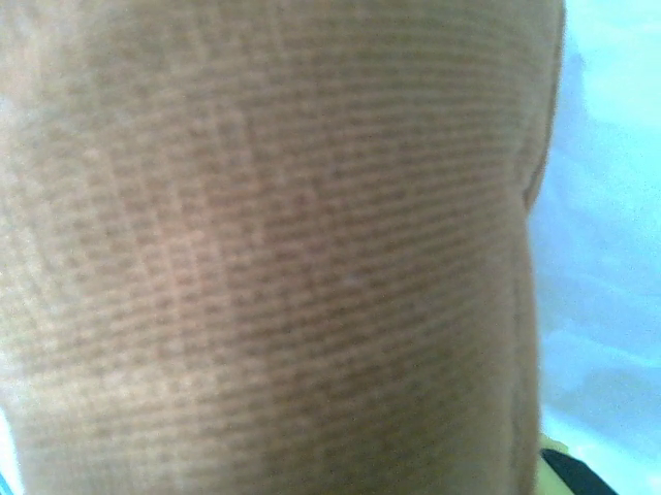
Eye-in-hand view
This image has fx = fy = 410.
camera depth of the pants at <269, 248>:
2 inches.
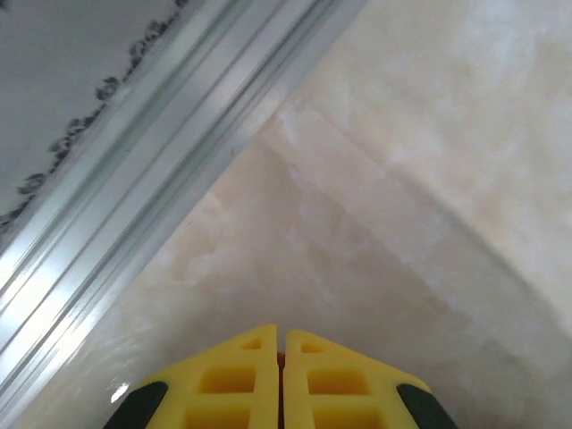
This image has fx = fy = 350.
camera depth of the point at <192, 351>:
6 inches.
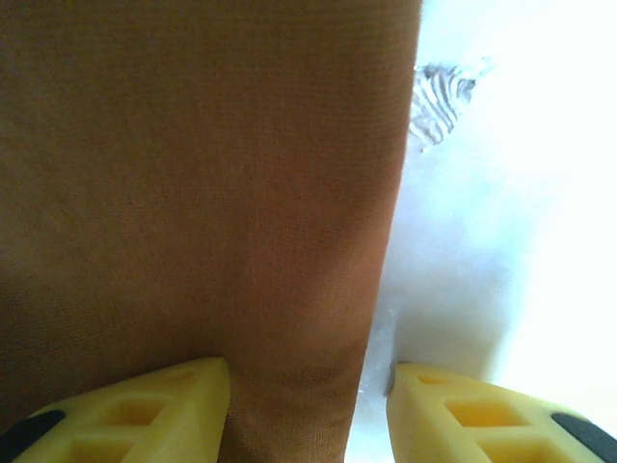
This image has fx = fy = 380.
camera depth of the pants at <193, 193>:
3 inches.
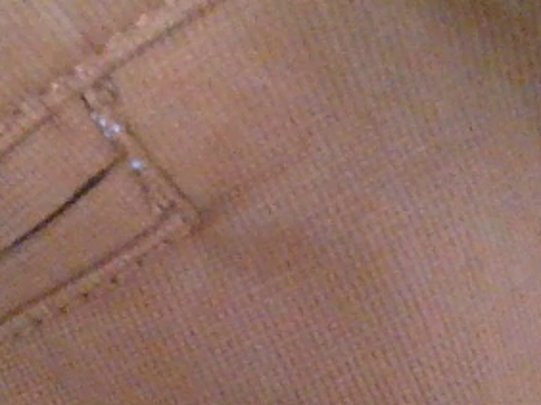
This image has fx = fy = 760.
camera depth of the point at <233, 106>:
3 inches.
